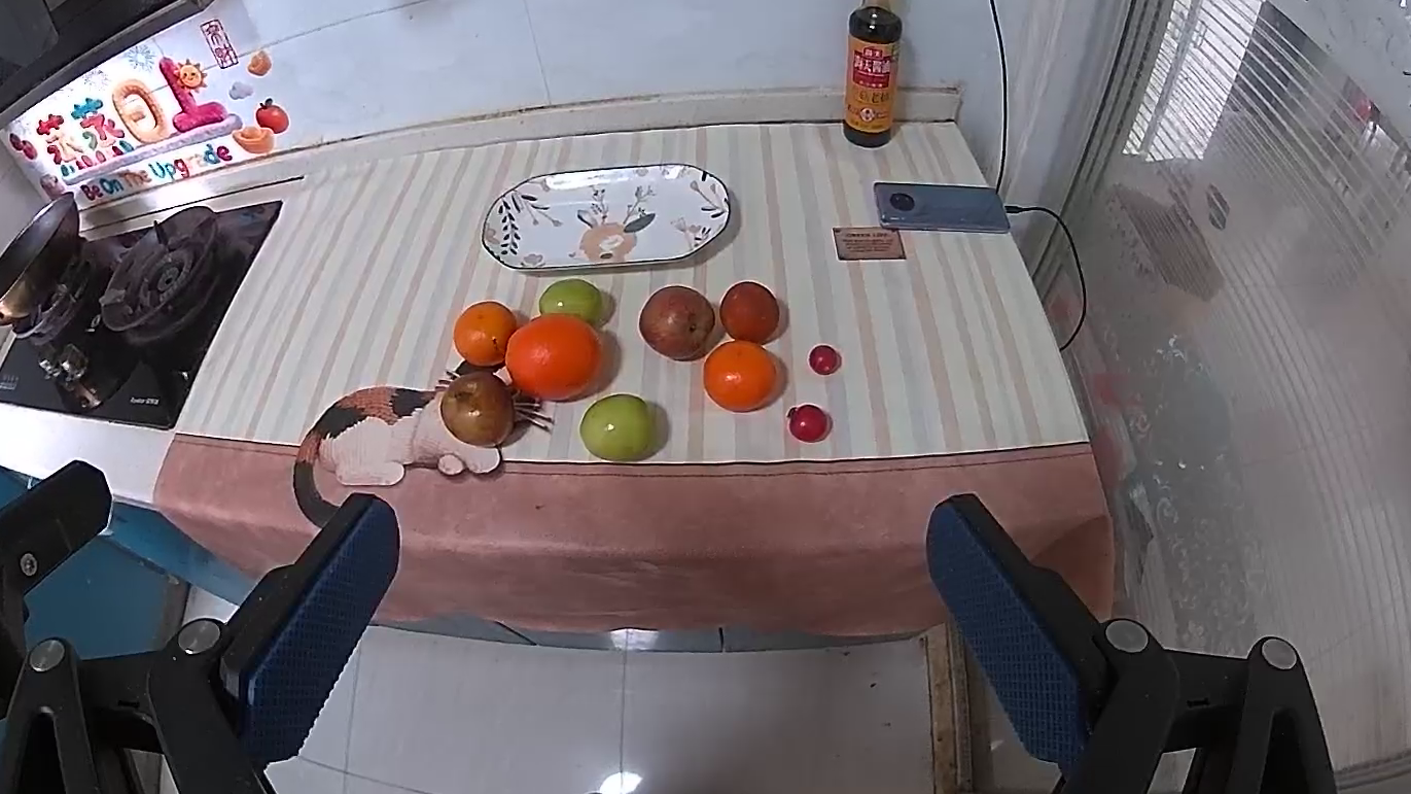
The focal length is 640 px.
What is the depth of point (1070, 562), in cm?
47.0
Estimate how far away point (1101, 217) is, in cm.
60.3
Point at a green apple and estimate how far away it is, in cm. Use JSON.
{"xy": [619, 427], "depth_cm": 50.4}
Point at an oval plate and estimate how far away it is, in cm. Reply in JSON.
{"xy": [610, 219], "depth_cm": 71.0}
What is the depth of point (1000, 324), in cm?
57.1
